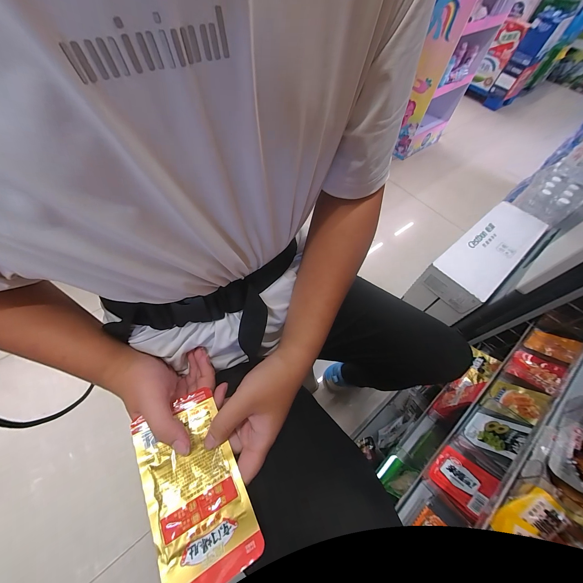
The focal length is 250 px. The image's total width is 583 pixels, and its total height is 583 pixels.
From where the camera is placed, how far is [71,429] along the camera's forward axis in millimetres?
781

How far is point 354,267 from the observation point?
0.308 m

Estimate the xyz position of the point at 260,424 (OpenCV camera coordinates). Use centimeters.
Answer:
(-3.2, 13.5, 24.8)

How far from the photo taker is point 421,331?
1.658ft

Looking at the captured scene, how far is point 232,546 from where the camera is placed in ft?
0.692

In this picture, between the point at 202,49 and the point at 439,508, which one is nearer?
the point at 202,49

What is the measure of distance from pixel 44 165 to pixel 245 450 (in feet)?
0.875

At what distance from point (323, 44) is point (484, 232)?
995mm

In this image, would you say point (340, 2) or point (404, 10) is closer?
point (340, 2)

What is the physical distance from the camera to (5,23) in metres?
0.092

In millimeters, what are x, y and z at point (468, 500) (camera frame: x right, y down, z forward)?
(272, 320, 376)

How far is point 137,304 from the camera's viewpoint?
0.869ft

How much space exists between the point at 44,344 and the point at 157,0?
30.0 centimetres

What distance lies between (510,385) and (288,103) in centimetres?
63.4

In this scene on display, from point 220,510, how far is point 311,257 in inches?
10.89

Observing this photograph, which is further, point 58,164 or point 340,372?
point 340,372

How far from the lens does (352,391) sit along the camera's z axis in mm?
993

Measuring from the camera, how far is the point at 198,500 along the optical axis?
0.222 metres

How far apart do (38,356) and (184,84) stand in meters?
0.297

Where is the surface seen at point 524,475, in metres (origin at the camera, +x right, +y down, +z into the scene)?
(0.269, 0.213, 0.283)

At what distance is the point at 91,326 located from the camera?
281 millimetres

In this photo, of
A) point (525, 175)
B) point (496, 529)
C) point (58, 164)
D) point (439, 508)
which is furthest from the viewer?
point (525, 175)

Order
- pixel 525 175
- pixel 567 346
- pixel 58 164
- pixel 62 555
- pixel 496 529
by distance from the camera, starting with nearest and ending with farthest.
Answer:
pixel 58 164 < pixel 496 529 < pixel 567 346 < pixel 62 555 < pixel 525 175
